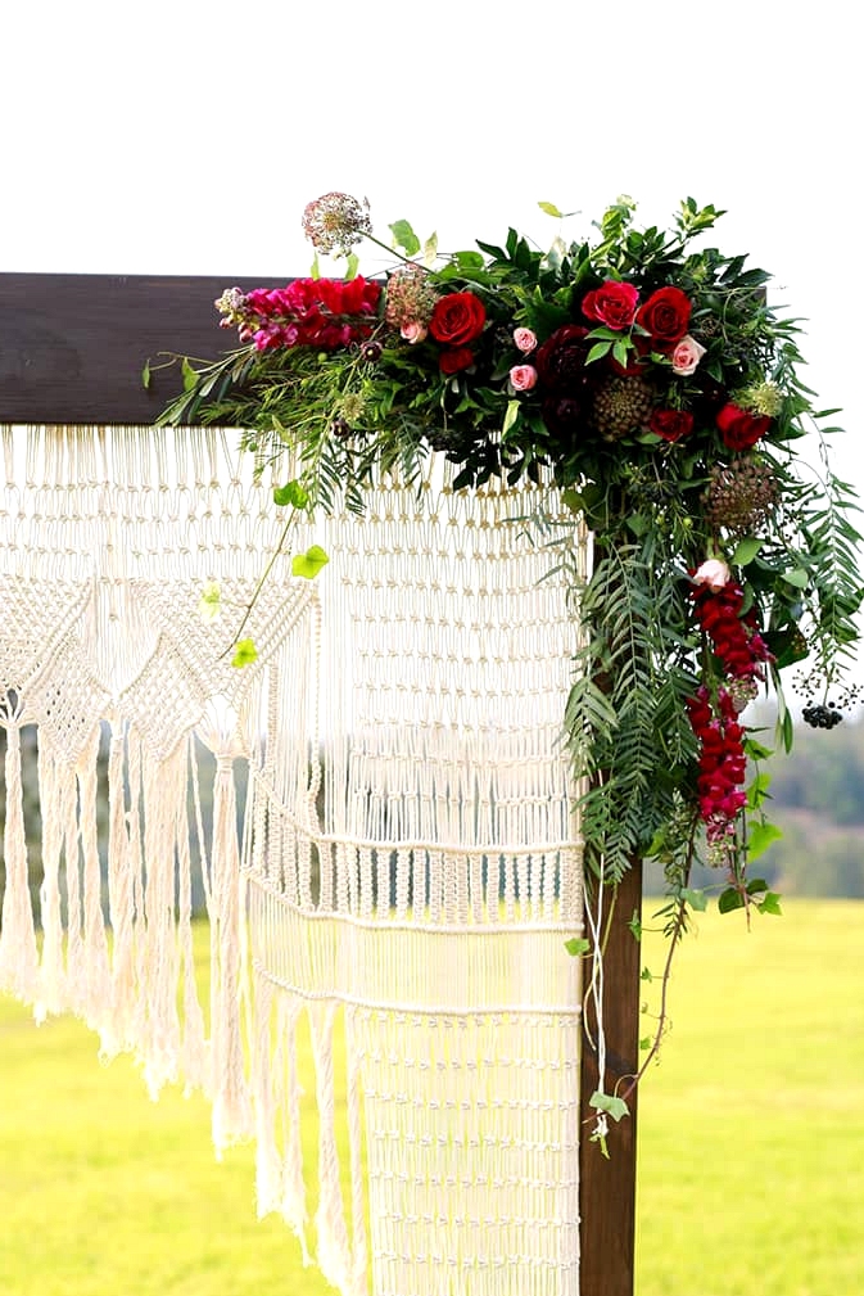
Q: how far between the scabiosa seed pod located at (741,493) and the surface at (295,344)
[meters]
A: 0.41
Q: how far between the surface at (393,710) and the surface at (233,601)
[meters]
A: 0.18
Q: What's the distance to the scabiosa seed pod located at (741,493) from the camera position (meters)?
A: 1.56
Q: Give the depth of the surface at (394,364) relative to the camera. [meters]
A: 1.59
Q: Give me the range from the camera to the surface at (295,344). [meters]
A: 1.61
Q: Compute the depth of the surface at (393,710) in camera coordinates. [meters]
A: 1.64
